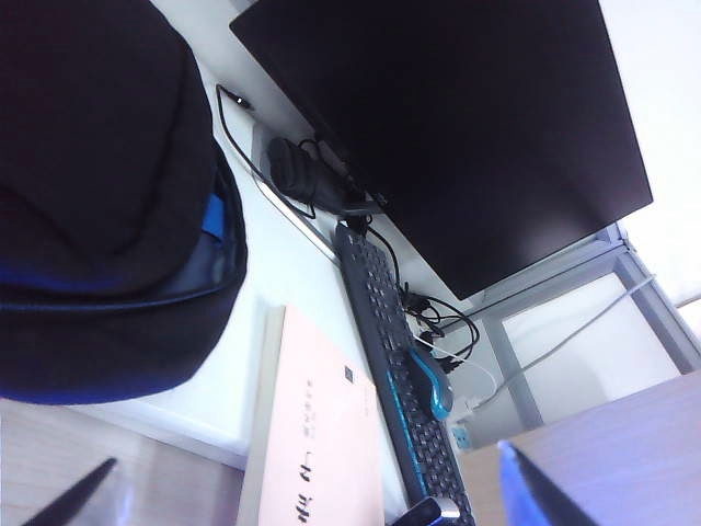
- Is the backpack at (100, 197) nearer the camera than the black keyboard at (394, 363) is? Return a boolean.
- true
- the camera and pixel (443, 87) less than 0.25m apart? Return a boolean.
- false
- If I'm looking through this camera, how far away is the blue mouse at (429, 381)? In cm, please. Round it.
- That's 63cm.
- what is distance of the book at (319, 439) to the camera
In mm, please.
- I'd say 405mm.
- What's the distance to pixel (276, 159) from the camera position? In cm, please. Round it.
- Maybe 62cm.
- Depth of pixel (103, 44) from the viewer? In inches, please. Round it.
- It's roughly 11in from the lens.
